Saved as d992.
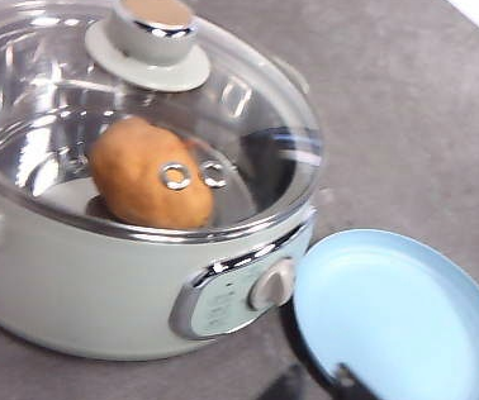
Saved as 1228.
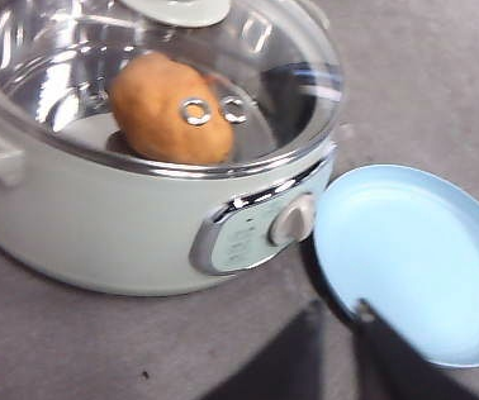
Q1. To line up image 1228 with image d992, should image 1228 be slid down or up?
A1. Down

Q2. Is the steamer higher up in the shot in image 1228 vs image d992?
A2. Yes

